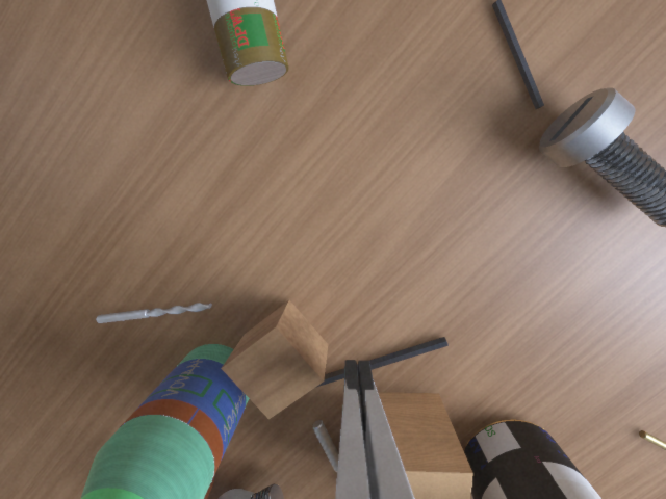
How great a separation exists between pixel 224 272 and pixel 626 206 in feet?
0.654

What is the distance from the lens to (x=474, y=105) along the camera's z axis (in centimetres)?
14.5

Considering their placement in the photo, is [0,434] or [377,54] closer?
[377,54]

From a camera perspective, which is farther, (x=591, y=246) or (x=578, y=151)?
(x=591, y=246)

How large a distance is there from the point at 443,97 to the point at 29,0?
0.631ft

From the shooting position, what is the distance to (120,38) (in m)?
0.146

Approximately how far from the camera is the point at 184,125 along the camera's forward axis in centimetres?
15.2

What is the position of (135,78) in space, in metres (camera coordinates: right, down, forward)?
(-0.092, -0.080, 0.149)

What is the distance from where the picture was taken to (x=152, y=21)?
14.4cm

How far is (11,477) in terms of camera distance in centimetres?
20.2

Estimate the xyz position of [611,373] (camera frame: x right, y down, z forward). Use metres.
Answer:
(0.147, 0.066, 0.169)

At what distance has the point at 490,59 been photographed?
14.1 centimetres

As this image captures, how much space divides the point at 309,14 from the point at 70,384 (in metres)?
0.236

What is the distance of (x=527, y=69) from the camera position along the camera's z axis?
0.451ft

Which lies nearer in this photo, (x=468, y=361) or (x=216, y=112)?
(x=216, y=112)

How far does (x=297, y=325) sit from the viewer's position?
0.509 feet

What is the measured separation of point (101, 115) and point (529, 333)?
0.240 m

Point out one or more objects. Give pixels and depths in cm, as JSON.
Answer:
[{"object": "cube", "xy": [428, 445], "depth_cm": 14.1}, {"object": "bolt", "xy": [614, 161], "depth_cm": 12.8}, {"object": "block", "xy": [278, 360], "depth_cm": 14.0}, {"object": "bottle", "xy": [173, 435], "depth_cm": 11.6}]
